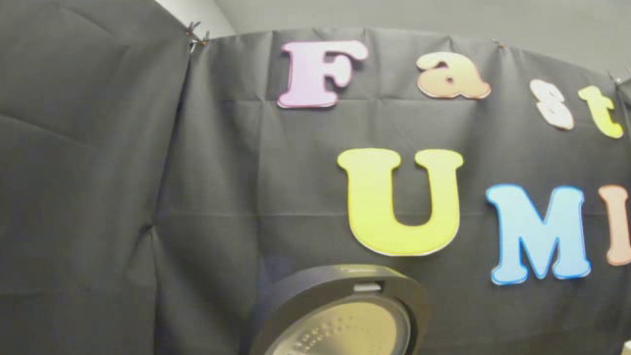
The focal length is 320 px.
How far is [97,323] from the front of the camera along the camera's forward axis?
1.774ft

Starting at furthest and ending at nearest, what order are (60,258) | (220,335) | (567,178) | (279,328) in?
(567,178) → (220,335) → (60,258) → (279,328)

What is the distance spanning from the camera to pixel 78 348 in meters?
0.455

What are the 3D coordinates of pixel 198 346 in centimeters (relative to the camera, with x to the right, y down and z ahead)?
(-33.7, 52.8, 71.8)

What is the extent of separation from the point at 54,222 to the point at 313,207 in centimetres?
66.8

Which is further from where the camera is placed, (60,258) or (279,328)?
(60,258)

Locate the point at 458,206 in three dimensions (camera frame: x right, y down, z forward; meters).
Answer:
(0.405, 0.078, 0.820)

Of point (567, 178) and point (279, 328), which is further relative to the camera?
point (567, 178)

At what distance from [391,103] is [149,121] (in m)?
0.771

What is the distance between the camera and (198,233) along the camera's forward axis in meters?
0.830

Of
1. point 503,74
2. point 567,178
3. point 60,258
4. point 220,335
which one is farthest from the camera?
point 503,74

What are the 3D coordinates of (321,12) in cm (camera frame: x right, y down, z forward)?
(5.7, -169.4, 243.1)

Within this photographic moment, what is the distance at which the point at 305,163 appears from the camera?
0.904m

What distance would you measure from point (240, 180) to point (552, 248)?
3.224 feet

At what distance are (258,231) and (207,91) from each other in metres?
0.618

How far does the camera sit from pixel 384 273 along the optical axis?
1.034 feet

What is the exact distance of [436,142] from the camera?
0.904 meters

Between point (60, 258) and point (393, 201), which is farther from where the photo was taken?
point (393, 201)

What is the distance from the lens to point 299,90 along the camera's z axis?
3.341 ft

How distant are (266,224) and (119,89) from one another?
0.654 m

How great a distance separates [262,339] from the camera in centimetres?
26.5

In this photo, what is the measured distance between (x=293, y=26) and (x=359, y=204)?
2.529 metres

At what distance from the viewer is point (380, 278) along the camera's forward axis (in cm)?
30.5
